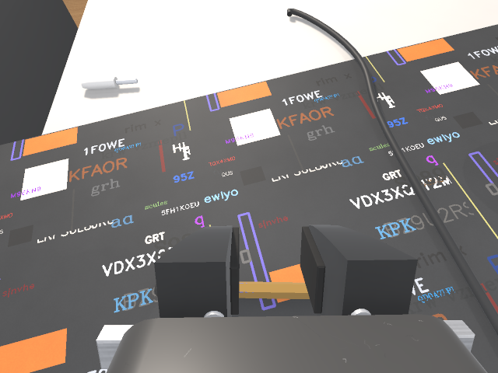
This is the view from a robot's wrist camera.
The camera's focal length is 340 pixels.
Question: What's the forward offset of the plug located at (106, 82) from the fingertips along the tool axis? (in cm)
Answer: 17.9 cm

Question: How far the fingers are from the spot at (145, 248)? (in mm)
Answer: 100 mm

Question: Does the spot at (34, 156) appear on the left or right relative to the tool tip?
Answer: left

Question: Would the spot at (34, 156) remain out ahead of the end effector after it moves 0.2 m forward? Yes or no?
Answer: no

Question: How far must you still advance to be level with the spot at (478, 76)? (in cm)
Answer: 14.6 cm

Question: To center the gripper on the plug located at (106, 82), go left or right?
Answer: left

